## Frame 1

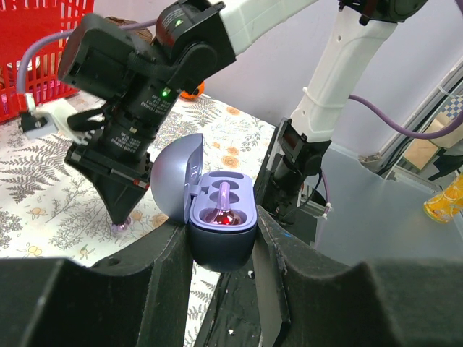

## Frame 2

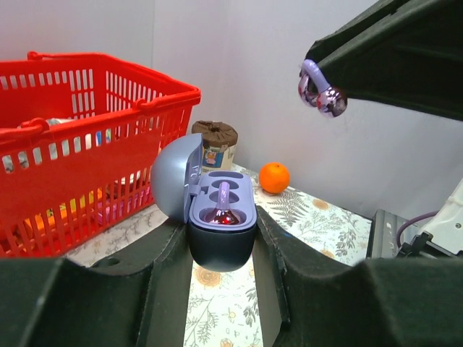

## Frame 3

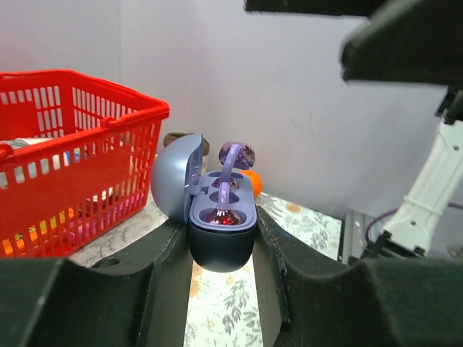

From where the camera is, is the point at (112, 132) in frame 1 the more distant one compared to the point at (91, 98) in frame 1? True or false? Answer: false
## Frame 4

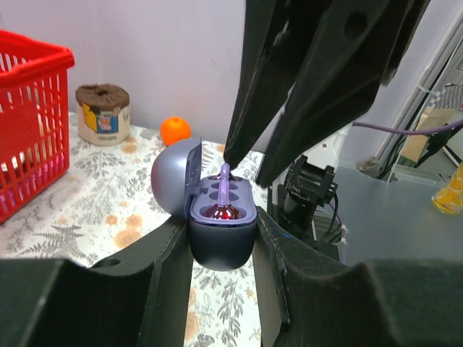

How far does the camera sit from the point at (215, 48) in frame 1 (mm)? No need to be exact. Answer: about 283mm
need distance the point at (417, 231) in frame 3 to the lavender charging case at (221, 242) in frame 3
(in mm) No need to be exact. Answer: about 416mm
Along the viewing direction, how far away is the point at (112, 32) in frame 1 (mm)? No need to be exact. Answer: about 259mm
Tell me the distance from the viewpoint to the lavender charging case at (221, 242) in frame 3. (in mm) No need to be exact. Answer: about 103mm
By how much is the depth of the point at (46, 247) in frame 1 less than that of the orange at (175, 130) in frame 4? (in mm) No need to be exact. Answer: 331mm
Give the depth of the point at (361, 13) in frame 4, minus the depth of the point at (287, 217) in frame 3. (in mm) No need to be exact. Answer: -591mm
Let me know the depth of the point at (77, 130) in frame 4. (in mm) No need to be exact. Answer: about 718mm
